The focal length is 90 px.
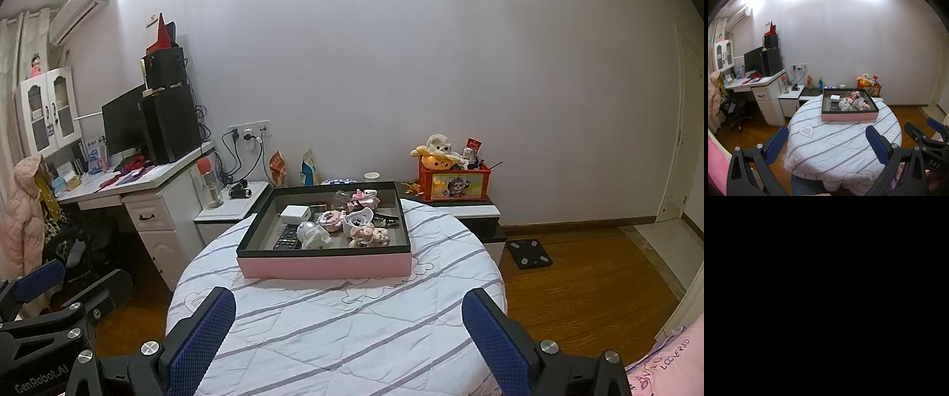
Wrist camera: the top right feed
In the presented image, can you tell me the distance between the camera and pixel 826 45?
114.8 centimetres

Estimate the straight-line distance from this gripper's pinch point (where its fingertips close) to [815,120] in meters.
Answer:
0.31

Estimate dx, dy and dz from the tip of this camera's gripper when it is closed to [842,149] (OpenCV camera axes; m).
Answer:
(0.058, 0.146, 0.168)

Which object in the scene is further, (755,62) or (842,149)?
(755,62)

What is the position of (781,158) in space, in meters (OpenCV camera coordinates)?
(-0.528, 0.695, 0.842)

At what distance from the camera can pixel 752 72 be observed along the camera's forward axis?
4.157ft

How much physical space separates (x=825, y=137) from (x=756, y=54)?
1.58 m

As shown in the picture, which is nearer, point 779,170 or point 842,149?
point 842,149

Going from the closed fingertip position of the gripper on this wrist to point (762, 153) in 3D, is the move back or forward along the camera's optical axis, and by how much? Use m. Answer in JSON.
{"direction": "back", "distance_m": 0.074}

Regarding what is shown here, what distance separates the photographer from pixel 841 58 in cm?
123.5

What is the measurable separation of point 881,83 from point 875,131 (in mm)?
1613

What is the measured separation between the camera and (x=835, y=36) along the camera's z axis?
1.07m

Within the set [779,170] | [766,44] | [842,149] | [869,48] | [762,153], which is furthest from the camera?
[869,48]

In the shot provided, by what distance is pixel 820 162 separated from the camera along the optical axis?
25.4 cm

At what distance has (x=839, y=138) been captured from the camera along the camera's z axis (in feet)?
1.12

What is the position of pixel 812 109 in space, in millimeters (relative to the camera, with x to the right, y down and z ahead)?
(-72, 56, 501)

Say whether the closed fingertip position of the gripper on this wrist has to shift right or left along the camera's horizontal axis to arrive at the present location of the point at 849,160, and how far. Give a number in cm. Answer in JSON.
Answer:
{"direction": "right", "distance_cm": 7.8}

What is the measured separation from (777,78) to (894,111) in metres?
2.20

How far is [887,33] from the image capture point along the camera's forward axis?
0.93 m

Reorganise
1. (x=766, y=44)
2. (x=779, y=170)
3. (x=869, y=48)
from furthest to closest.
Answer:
1. (x=869, y=48)
2. (x=766, y=44)
3. (x=779, y=170)

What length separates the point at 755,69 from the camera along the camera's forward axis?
1.18m

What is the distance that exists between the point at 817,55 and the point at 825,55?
0.376 ft

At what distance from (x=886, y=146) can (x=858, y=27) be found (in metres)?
1.45

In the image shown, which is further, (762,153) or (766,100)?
(766,100)

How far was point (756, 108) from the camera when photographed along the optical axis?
1638 mm

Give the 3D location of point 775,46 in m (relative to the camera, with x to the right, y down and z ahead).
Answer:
(-0.708, -0.738, 1.004)

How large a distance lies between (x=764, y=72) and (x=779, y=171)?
1254mm
